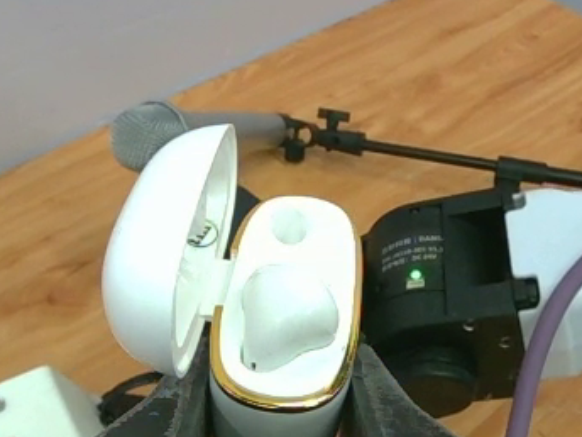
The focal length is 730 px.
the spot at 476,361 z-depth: 279 millimeters
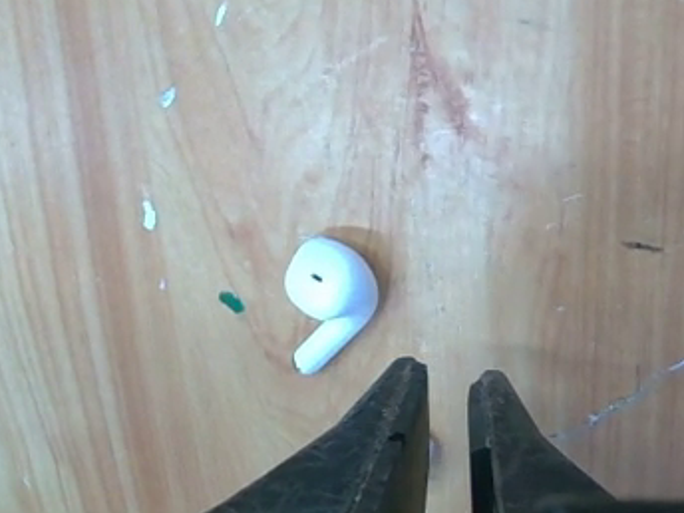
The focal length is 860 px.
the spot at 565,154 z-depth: 148 millimeters
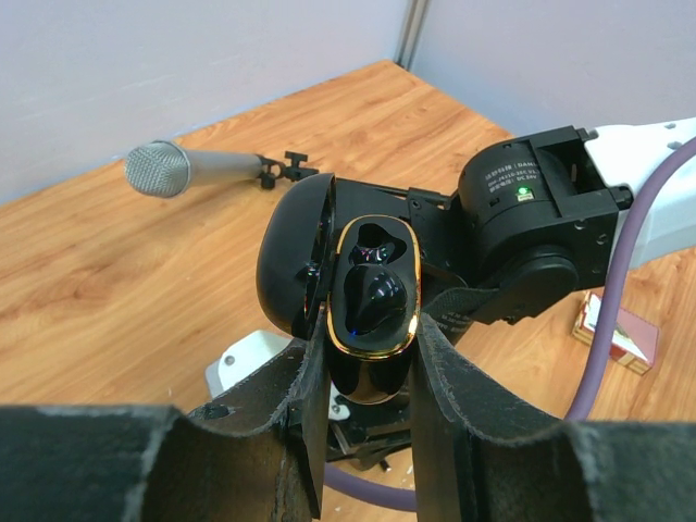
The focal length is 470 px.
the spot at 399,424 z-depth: 308 millimeters
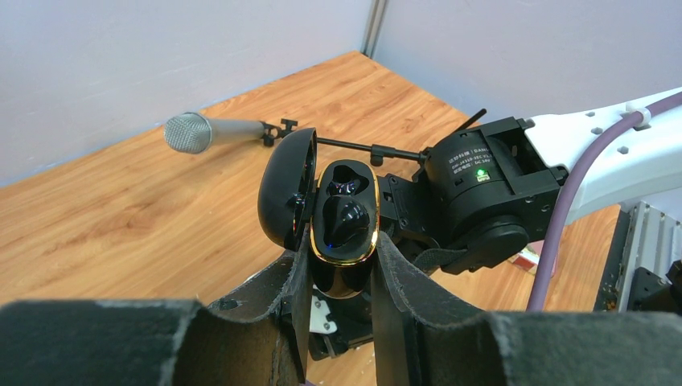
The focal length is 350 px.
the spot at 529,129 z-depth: 225 millimeters
